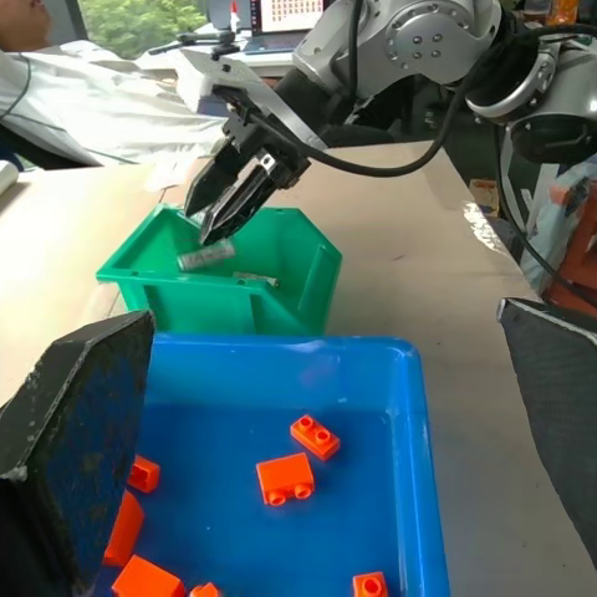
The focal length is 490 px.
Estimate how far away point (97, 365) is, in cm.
7.3
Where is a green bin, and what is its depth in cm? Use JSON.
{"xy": [279, 245], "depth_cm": 42.7}
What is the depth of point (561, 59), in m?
0.344
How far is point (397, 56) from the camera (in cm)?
31.4
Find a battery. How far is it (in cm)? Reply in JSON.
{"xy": [188, 261], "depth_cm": 43.5}
